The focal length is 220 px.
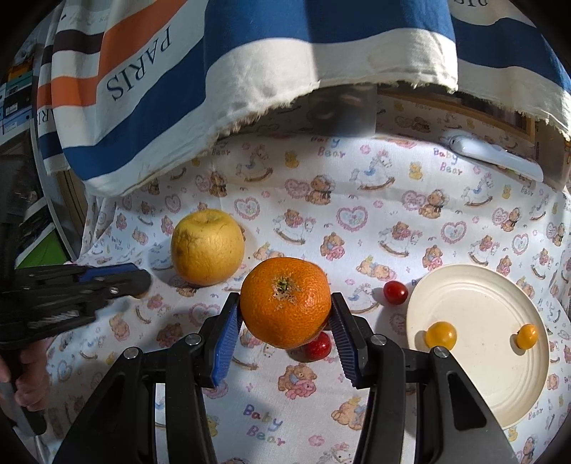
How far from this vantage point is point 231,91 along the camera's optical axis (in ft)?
0.36

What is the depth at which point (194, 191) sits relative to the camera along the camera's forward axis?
291 millimetres

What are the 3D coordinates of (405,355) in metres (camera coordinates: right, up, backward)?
(0.048, -0.046, -0.069)

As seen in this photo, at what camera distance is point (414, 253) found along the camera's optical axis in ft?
0.78

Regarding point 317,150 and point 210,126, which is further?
point 317,150

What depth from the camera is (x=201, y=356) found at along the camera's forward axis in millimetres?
71

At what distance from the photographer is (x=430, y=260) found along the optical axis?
0.759ft

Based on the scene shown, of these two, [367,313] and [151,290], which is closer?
[367,313]

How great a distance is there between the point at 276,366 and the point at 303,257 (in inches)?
5.63

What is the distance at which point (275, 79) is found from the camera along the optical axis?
108mm

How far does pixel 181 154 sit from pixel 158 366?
7.69 inches

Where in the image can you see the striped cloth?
[143,64]

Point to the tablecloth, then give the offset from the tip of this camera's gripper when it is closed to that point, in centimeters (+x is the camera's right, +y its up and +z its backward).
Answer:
(264, 427), offset (-1.6, -9.8, 1.4)

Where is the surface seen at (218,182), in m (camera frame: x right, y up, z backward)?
(-0.087, 0.076, -0.270)

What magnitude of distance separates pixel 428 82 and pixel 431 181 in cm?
11.1

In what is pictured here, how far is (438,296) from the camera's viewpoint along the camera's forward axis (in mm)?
184

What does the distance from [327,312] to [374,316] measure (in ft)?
0.38

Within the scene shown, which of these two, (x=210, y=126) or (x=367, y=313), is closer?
(x=210, y=126)

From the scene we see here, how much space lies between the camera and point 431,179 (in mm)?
186
